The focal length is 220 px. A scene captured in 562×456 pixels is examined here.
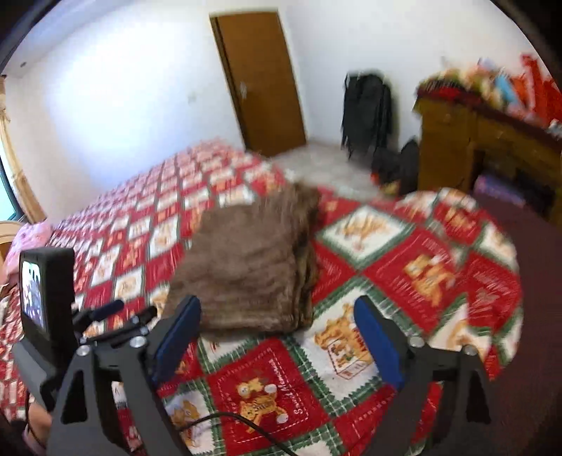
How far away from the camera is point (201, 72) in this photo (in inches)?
70.76

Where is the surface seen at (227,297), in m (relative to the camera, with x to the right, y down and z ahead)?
(-0.051, 0.063, 0.218)

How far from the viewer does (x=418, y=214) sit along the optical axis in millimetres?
225

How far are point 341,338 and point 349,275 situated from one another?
0.063m

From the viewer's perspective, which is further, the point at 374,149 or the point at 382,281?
the point at 374,149

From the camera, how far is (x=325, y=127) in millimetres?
2431

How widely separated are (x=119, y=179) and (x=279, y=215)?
8.220 feet

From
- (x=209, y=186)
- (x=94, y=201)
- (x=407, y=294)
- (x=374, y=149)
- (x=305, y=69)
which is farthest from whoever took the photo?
(x=305, y=69)

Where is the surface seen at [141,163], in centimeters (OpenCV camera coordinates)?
(-150.0, -83.6, 197.6)

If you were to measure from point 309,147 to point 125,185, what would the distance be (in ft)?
7.635

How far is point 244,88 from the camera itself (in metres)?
2.060

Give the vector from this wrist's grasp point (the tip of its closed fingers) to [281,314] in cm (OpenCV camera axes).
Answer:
(0.4, 2.6, 3.8)

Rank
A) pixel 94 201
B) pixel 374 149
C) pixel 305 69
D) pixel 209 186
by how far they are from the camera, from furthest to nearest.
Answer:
pixel 305 69, pixel 374 149, pixel 94 201, pixel 209 186

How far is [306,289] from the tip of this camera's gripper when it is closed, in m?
0.068

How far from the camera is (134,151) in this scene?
1.872m

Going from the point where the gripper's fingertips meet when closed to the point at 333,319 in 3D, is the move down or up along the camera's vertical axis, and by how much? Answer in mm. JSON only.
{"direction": "down", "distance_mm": 31}

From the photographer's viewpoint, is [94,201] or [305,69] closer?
[94,201]

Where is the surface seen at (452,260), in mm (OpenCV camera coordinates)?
(168, 21, 151)

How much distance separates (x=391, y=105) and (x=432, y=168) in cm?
87.9

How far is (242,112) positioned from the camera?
2213 mm

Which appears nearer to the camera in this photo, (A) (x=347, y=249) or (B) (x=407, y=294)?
(B) (x=407, y=294)

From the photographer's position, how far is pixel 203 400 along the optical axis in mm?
162

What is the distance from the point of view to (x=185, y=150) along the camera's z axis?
4.378 feet

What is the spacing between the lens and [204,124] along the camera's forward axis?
2.142m

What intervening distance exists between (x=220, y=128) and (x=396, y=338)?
2.659 m

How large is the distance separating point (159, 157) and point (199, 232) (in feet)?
7.419

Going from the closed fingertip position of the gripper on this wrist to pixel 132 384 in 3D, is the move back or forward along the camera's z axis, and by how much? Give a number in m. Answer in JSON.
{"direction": "back", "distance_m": 0.083}
